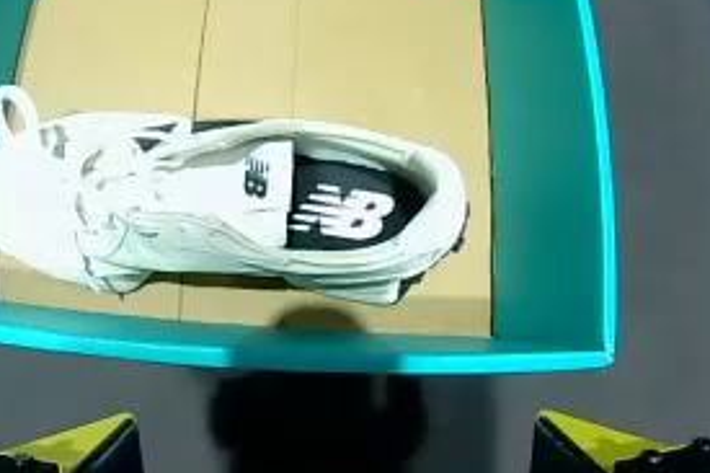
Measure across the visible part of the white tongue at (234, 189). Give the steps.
Physical span ≈ 5.8 cm
Edges: (172, 184), (291, 194)
Span in the image = √((291 − 172)² + (194 − 184)²) = 119 px
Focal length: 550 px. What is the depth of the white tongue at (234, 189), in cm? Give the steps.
Depth = focal length × physical span ÷ span in the image = 550 × 5.8 ÷ 119 = 26.8 cm
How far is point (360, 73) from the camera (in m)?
0.376
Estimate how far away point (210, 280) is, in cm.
34.3
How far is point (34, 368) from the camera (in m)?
0.325
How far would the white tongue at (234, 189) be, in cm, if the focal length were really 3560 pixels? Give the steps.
Depth = focal length × physical span ÷ span in the image = 3560 × 5.8 ÷ 119 = 173.5 cm
